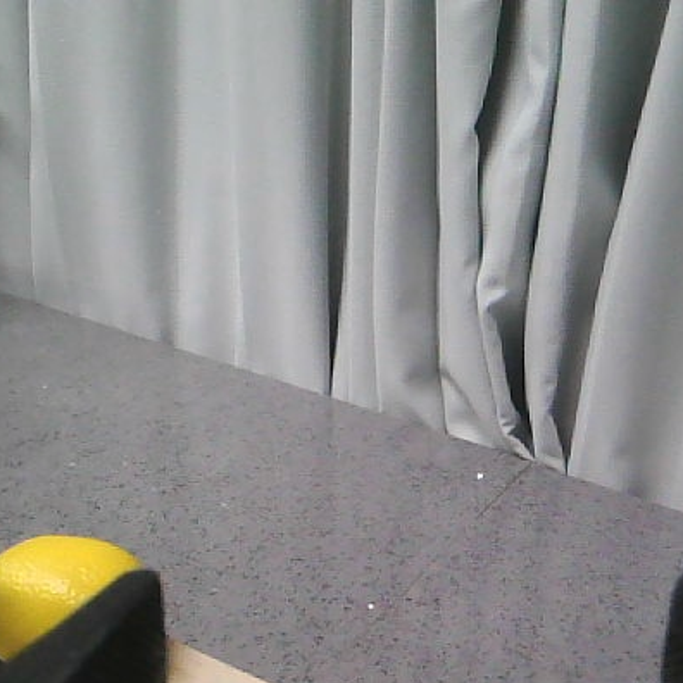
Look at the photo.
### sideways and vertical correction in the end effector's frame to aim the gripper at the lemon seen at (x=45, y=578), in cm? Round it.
17 centimetres left; 14 centimetres down

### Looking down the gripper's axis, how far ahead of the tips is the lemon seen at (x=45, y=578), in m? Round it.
About 0.23 metres

